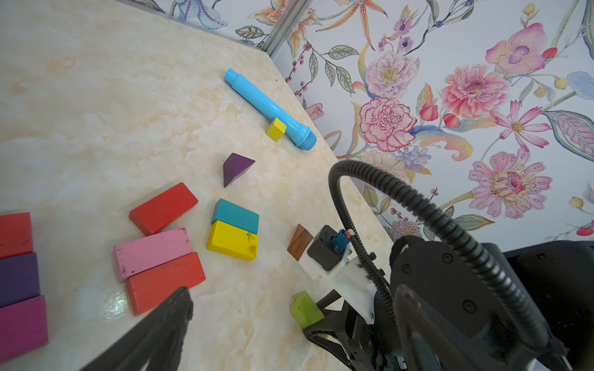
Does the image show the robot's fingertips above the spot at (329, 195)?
no
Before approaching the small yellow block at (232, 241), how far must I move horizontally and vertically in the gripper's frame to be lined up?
left: 7.5 cm / down: 8.8 cm
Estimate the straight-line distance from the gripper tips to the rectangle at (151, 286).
15.9 cm
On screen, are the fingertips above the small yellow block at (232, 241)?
no
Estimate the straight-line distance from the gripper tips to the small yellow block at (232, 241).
17.6 cm
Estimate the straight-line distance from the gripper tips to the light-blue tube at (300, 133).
40.0 cm
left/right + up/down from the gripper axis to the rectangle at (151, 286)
left: 12.6 cm / down: 7.4 cm
